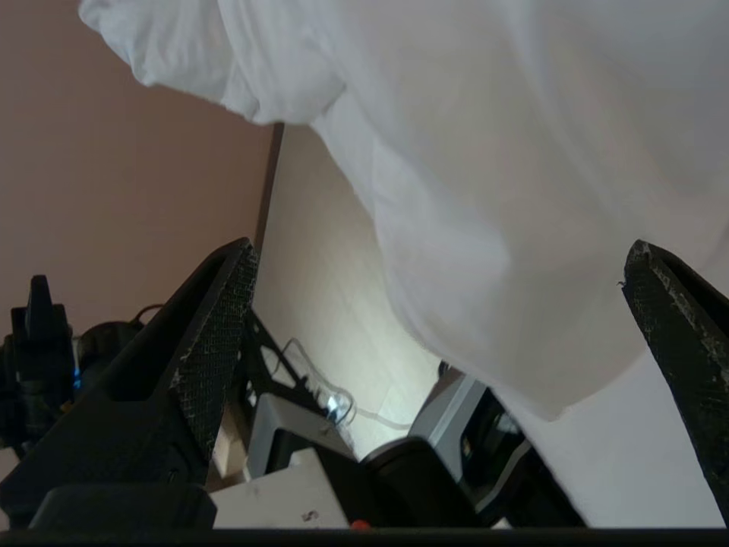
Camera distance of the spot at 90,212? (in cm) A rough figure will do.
The camera is 209 cm from the spot at 90,212.
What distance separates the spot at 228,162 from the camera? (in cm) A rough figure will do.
Around 219 cm.
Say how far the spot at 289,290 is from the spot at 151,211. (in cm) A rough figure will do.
Just about 67 cm.
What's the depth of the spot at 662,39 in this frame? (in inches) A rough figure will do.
Roughly 7 in.
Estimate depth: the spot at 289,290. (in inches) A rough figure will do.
It's about 88 in away.
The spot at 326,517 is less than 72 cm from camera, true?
Yes.
